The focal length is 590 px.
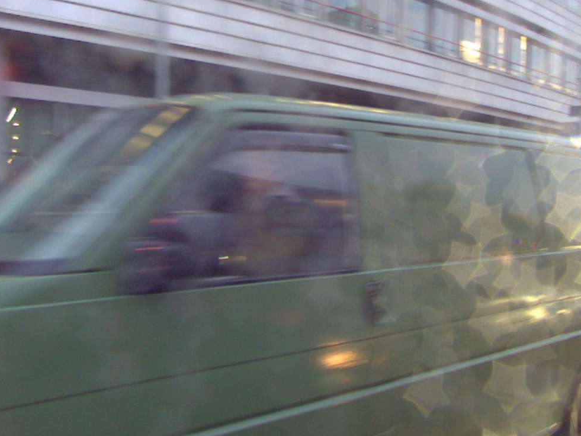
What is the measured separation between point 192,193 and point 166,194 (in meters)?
0.09

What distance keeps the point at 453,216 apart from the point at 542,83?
21.5 meters

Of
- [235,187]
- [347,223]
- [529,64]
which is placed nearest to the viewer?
[235,187]

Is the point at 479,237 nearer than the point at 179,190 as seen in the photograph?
No

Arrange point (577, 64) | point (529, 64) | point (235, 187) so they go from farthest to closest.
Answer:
point (577, 64) > point (529, 64) > point (235, 187)

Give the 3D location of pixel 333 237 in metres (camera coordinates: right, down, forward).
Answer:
(0.18, 0.08, 2.43)

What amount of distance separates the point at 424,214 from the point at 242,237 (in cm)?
78

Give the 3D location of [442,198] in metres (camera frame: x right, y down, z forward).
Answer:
(0.66, -0.08, 2.53)

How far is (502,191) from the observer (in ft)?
9.24

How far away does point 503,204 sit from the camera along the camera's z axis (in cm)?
279

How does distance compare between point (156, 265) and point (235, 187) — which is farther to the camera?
point (156, 265)

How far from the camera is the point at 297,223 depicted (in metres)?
2.32

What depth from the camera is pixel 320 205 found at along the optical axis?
2.42 meters

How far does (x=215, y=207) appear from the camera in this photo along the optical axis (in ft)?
5.78

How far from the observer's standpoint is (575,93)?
23.5 m

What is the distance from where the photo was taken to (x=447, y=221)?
251 centimetres

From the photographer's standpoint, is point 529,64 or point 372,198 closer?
point 372,198

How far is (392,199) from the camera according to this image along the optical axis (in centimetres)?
234

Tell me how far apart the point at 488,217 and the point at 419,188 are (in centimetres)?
46

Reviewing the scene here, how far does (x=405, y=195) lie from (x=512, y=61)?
0.94 metres

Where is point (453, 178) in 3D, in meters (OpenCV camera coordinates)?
(0.72, -0.17, 2.58)

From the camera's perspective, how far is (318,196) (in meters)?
2.51

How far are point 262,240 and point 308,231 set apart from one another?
0.23 m
